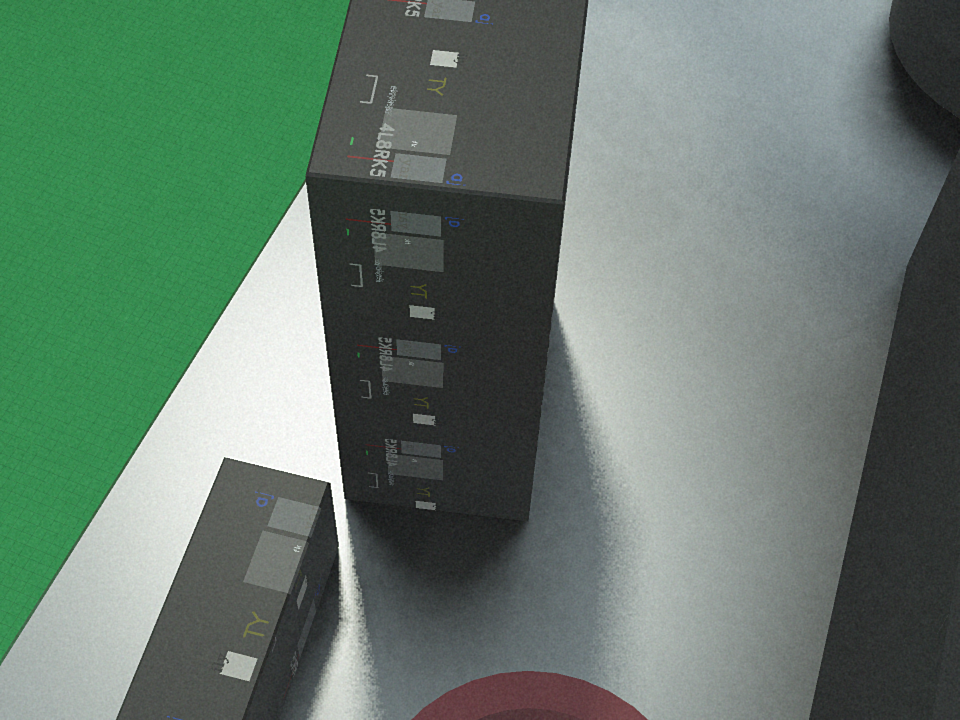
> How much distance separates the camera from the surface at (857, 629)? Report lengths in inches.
about 16.1 inches
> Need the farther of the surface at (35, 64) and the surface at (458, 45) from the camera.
the surface at (35, 64)
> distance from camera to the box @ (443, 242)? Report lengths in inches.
about 14.5 inches
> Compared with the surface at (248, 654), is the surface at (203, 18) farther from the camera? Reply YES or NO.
YES
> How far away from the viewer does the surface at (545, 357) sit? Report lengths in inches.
about 16.0 inches
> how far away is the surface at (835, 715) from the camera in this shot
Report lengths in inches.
about 15.9 inches
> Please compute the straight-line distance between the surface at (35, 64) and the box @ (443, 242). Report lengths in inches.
about 66.3 inches
